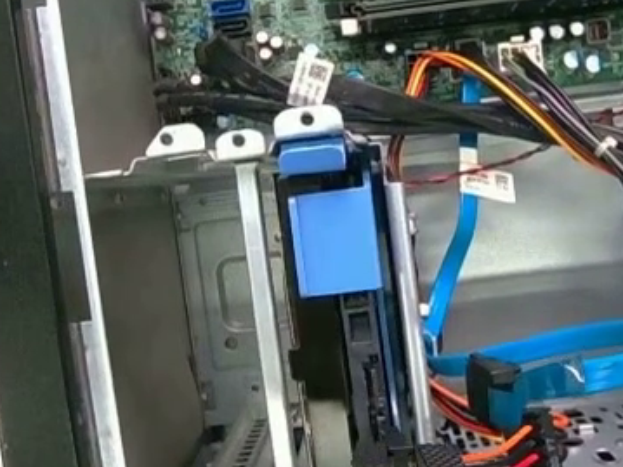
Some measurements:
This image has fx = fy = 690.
which is nearer, the spot at 28,70 or the spot at 439,235 -> the spot at 28,70
What's the range from the camera to the spot at 587,158? -> 254 millimeters
The spot at 316,80 — depth? -> 242 millimeters
Give the depth of the spot at 226,438 relative to the camera. -> 303 millimeters
Estimate, in the real 3D scene, the distance from the spot at 320,235 to the spot at 151,4. -> 181 millimeters
Guess how far the spot at 320,235 is from the lens. -> 176 millimeters
